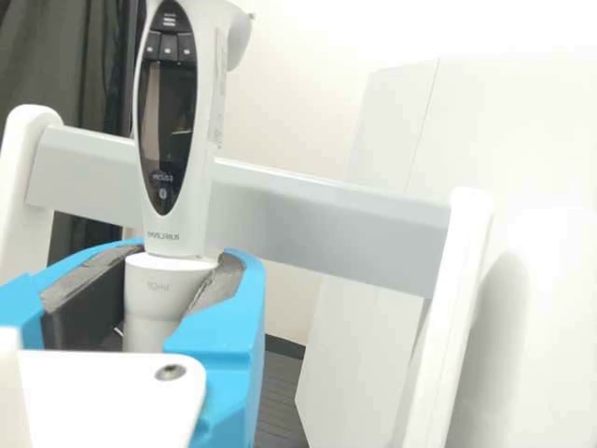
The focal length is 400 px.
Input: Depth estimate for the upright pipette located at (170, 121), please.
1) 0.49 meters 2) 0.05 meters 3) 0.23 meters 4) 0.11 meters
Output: 4
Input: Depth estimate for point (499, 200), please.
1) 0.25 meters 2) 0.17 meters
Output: 1
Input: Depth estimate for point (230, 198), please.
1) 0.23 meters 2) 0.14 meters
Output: 1
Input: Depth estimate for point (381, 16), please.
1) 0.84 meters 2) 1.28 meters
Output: 1
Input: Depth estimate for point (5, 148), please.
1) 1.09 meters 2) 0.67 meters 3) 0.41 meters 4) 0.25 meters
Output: 4
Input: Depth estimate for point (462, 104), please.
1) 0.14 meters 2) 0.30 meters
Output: 2
